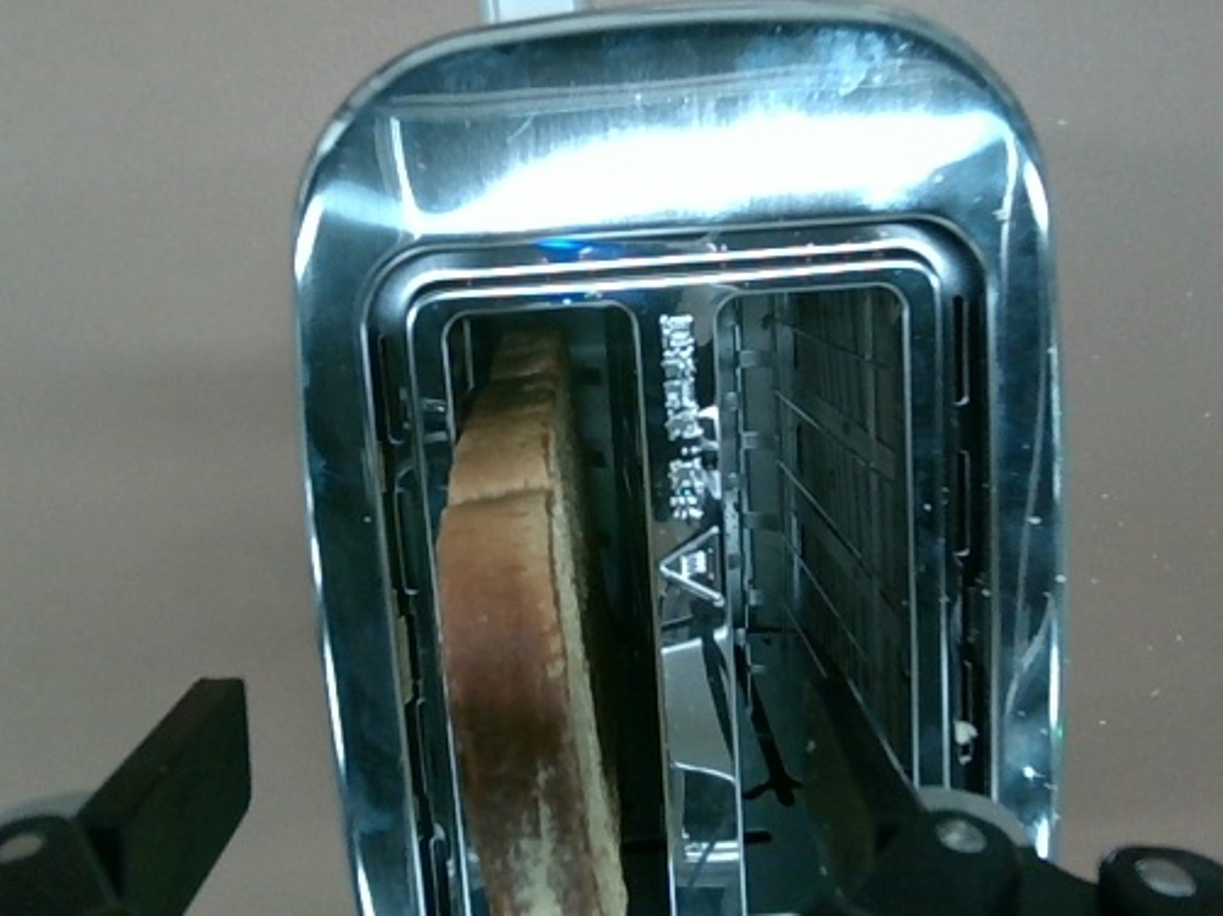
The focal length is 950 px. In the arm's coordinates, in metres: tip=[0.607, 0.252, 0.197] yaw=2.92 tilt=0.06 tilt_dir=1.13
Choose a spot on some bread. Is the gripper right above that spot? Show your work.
Bread: at (517, 598)
Spot straight below the gripper: (528, 698)
Error right in the picture ≈ 0.000 m
Error up in the picture ≈ 0.026 m
Picture right, in the arm's axes = (cos(yaw), sin(yaw)) = (cos(2.92), sin(2.92)) = (-0.976, 0.220)
Picture up, in the arm's axes = (-sin(yaw), cos(yaw)) = (-0.220, -0.976)
Move = error right * picture right + error up * picture up = 0.000 * (-0.976, 0.220) + 0.026 * (-0.220, -0.976) = (-0.006, -0.025) m
Target = tip + move = (0.607, 0.252) + (-0.006, -0.025) = (0.601, 0.227) m
Length of the move = sqrt((-0.006)^2 + (-0.025)^2) = 0.026 m
Lined up (within 0.02 m)? 0.026 >= 0.02, so no
